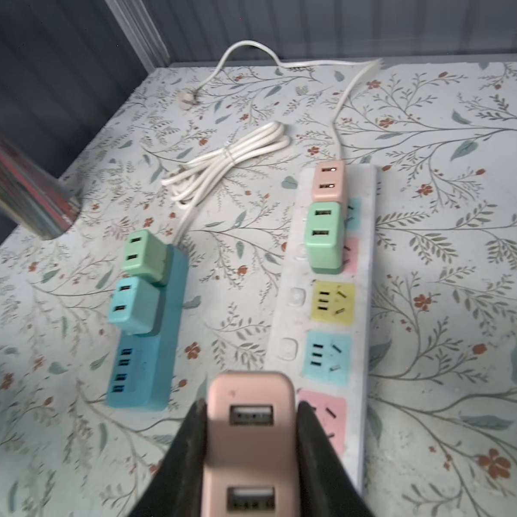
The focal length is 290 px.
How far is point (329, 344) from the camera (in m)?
0.225
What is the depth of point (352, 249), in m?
0.256
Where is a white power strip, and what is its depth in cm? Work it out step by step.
Pixel: (294, 329)
Endpoints: (272, 324), (368, 328)
Size in pixels = √((368 − 272)² + (328 − 324)²) = 96 px
Real size ≈ 7.6 cm
Depth = focal length × real size ÷ size in pixels = 290 × 7.6 ÷ 96 = 23.0 cm
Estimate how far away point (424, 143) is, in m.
0.321
